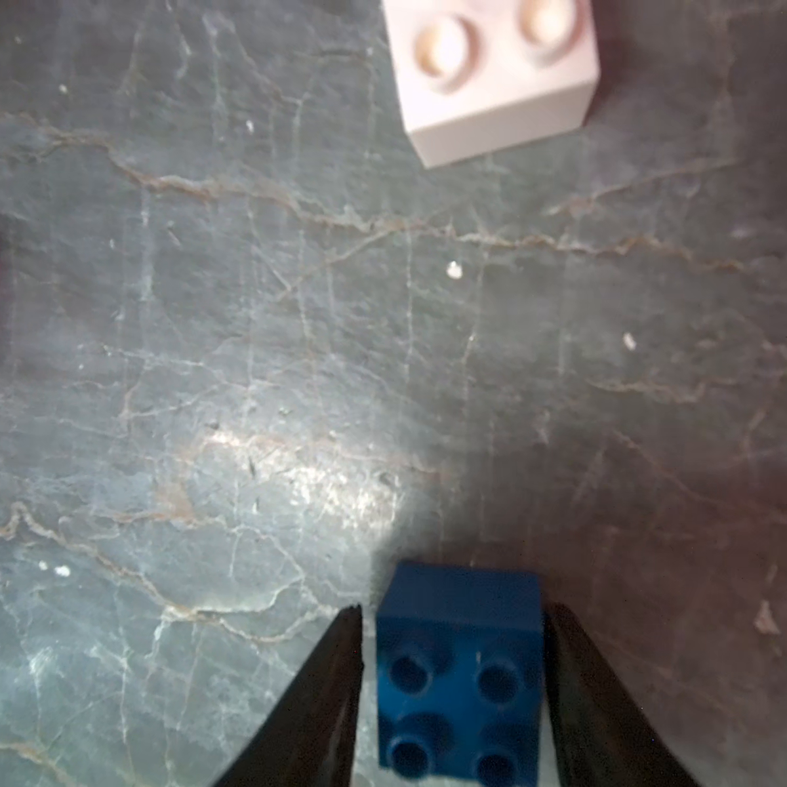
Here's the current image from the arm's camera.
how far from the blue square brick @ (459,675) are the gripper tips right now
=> 1.2 centimetres
